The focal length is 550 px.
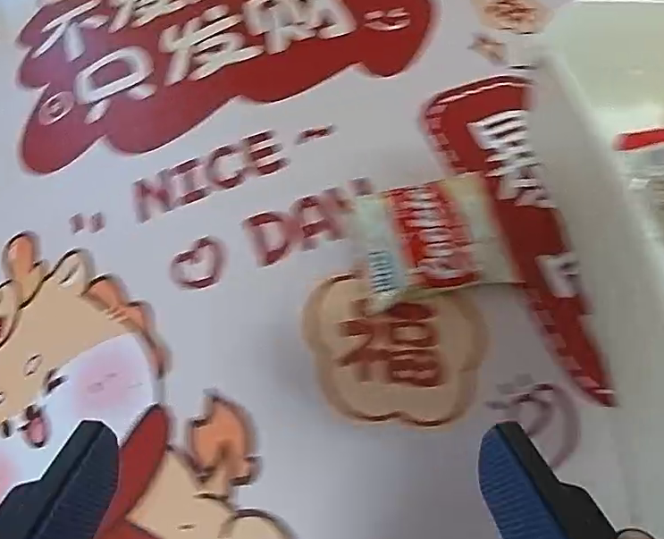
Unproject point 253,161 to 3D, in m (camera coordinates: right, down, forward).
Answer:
(-0.046, -0.064, 0.317)

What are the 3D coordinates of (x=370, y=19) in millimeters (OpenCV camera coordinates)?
(30, -179, 364)

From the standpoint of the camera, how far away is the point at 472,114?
0.317 meters

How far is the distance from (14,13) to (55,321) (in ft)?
1.180

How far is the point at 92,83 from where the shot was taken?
1.207ft

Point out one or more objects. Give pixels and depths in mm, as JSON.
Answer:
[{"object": "red-and-white cookie packet", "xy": [424, 247], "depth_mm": 264}, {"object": "white bin", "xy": [592, 180], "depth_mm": 217}]

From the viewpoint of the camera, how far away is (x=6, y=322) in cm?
28.7

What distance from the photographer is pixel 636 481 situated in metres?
0.211

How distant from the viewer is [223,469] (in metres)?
0.242

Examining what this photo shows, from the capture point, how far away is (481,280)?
0.851 feet

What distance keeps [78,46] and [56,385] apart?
0.285m

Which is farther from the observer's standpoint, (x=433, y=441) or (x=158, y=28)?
(x=158, y=28)

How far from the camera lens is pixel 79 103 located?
0.360 m

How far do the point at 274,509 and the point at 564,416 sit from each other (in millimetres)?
142

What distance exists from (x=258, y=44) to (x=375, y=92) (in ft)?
0.319

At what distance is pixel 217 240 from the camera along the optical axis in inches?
11.65

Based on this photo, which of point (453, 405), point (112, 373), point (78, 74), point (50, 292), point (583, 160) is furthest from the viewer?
point (78, 74)

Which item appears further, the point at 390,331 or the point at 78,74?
the point at 78,74
